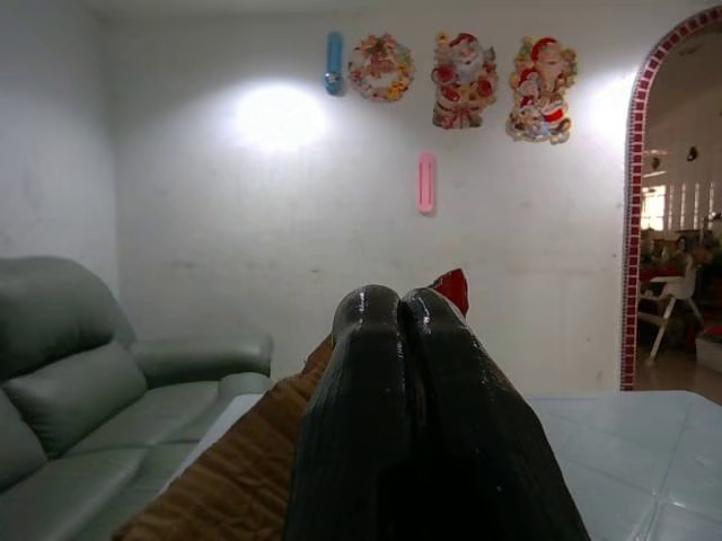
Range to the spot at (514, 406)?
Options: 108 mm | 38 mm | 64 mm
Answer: 64 mm
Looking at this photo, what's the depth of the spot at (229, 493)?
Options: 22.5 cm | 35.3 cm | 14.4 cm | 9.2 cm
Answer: 9.2 cm
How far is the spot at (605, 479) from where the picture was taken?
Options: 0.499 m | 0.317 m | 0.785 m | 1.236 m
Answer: 0.499 m
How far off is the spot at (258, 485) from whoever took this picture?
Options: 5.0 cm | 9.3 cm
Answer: 9.3 cm
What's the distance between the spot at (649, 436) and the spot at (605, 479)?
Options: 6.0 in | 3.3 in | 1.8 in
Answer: 6.0 in
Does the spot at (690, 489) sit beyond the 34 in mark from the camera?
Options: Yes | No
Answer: No
